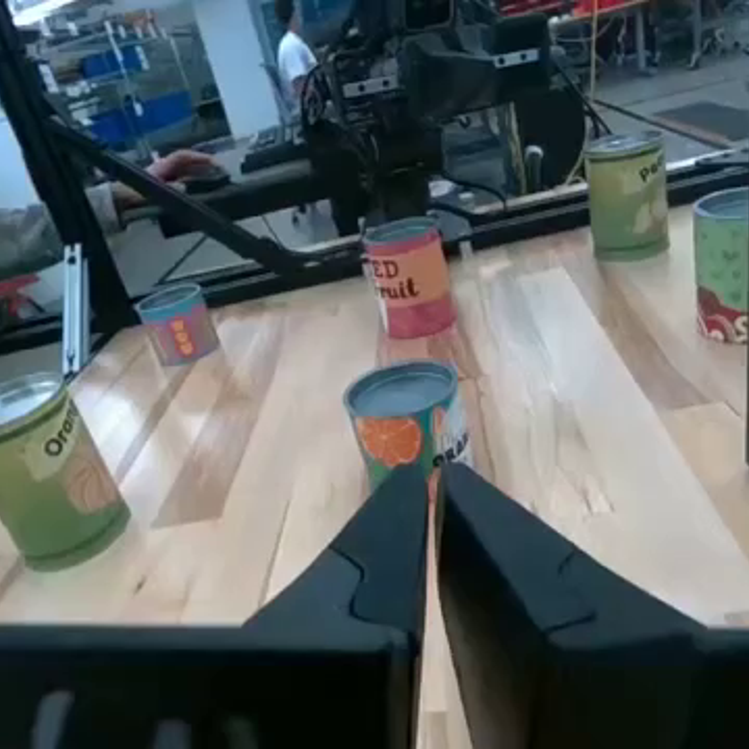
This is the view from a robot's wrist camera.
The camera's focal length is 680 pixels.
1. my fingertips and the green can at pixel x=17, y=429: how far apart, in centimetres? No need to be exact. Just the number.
32
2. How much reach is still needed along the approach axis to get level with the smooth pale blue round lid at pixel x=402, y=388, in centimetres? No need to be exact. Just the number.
25
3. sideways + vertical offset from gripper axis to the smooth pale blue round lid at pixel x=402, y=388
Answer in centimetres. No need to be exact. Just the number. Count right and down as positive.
(1, 8)
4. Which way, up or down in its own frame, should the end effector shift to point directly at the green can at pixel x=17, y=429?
down
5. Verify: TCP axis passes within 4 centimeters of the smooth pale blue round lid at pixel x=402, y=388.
nope
